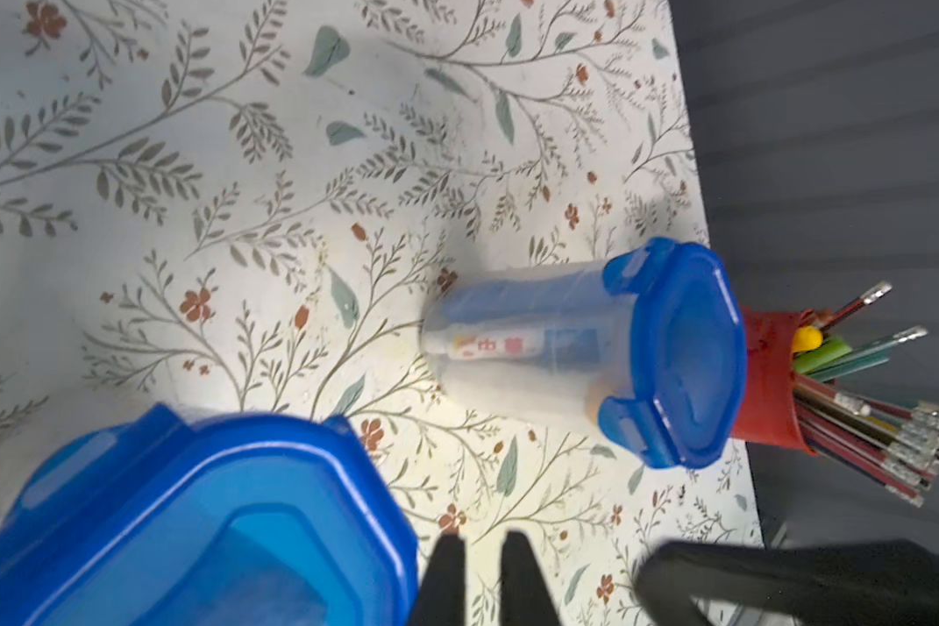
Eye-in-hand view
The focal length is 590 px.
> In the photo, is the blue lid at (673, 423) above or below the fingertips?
Above.
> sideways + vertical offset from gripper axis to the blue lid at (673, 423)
3.0 inches right, 2.9 inches down.
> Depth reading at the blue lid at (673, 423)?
8.8 inches.
